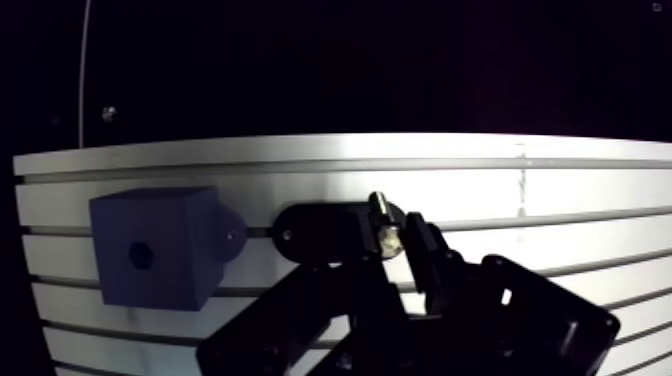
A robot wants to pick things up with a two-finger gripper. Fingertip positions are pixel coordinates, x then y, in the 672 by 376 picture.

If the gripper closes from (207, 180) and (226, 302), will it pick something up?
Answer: Yes

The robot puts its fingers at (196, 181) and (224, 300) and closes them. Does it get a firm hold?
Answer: Yes

